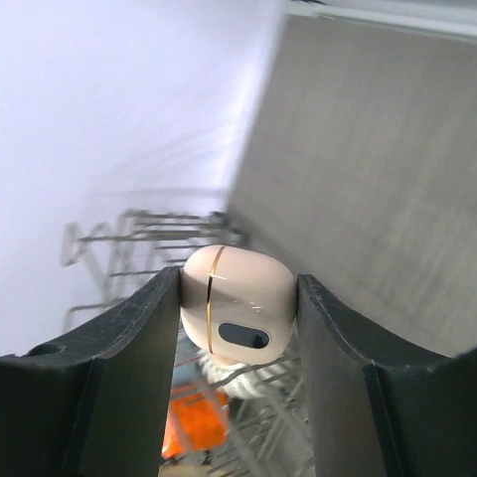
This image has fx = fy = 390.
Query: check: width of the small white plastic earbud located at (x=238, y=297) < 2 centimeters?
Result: no
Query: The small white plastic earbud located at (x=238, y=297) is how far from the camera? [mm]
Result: 130 millimeters, roughly.
